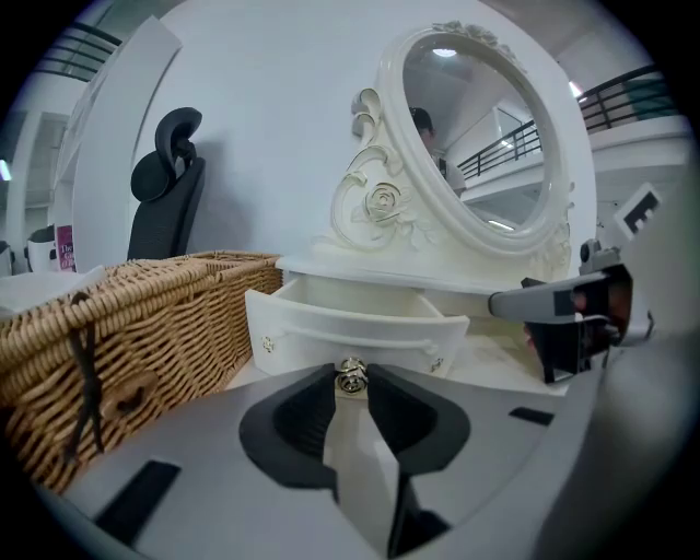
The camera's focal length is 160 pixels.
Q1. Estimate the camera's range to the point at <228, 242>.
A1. ~13.5 inches

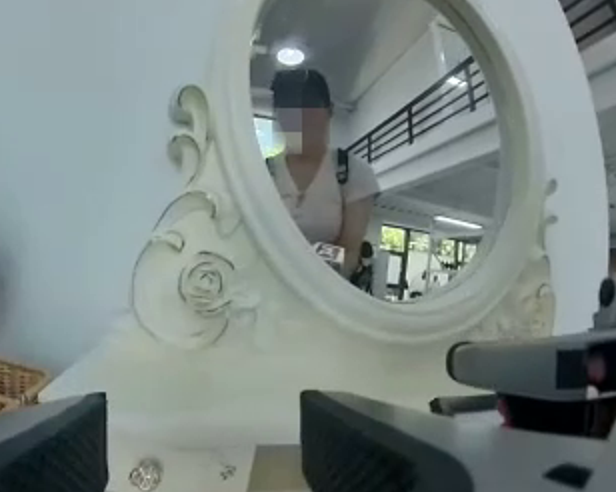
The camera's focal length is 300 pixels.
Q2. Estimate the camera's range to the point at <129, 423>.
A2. ~7.0 inches

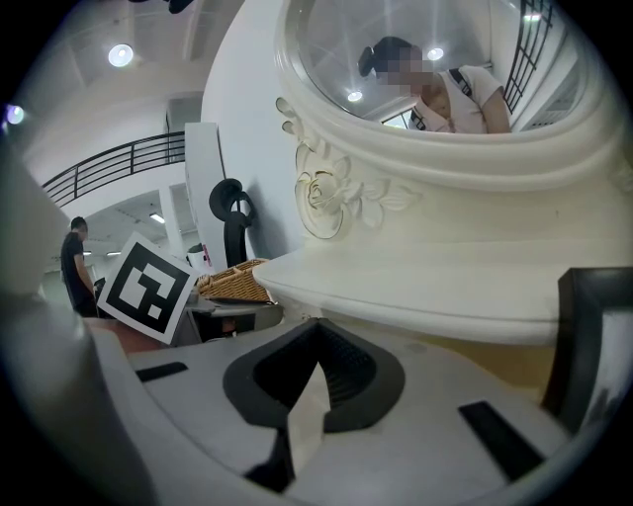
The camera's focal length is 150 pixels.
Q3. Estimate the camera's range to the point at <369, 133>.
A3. ~5.6 inches

